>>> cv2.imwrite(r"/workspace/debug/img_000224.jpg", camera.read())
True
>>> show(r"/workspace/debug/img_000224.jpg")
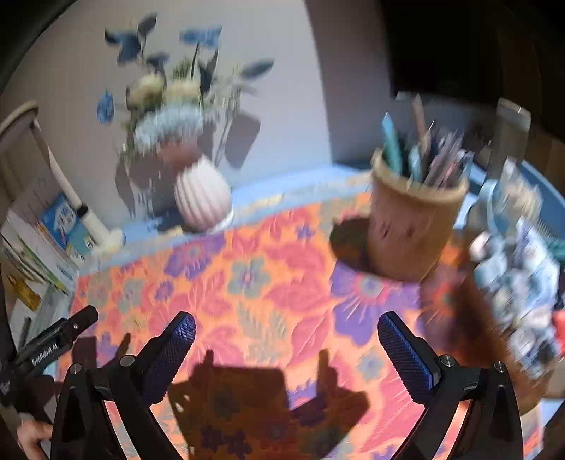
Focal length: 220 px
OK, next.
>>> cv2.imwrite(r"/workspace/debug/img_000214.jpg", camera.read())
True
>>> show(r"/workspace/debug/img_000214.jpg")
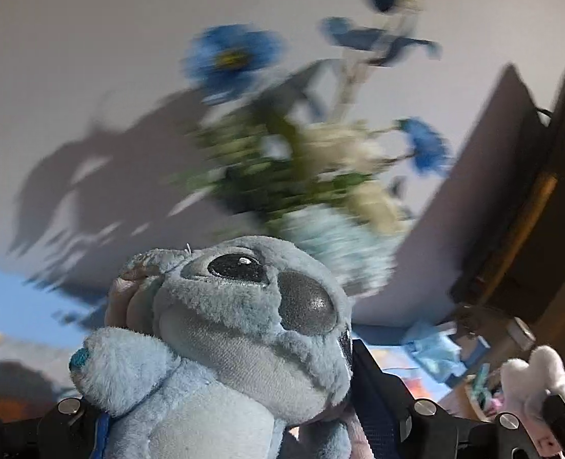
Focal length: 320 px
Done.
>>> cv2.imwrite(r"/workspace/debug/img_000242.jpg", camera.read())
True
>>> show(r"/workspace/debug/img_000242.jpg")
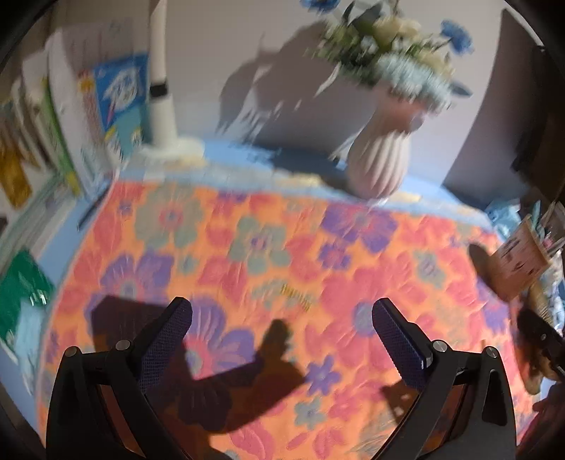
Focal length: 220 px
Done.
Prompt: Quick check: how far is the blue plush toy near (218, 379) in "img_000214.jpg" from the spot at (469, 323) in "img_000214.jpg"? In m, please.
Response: 0.80

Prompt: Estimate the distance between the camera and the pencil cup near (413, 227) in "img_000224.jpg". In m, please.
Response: 0.16

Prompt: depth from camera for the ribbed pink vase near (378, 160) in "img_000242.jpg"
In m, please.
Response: 0.25

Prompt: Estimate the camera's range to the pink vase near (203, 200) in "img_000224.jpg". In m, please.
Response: 0.31

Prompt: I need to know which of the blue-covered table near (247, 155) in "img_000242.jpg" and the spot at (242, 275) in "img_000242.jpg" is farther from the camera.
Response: blue-covered table near (247, 155) in "img_000242.jpg"

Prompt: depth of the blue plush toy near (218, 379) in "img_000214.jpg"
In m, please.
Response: 0.08

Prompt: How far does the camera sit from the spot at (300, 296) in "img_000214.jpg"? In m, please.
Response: 0.09

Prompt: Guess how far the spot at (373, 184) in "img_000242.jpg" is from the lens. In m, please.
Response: 0.27

